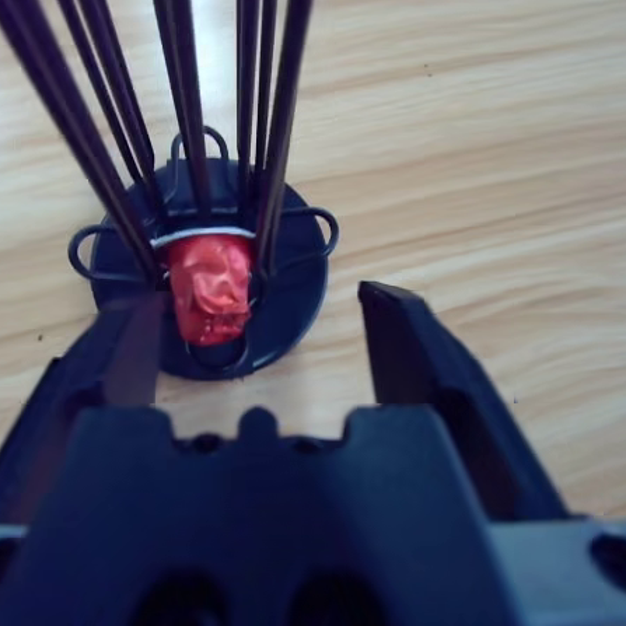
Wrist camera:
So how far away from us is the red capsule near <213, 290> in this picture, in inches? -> I'd estimate 4.7 in.
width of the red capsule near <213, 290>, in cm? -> Probably around 2.4 cm.
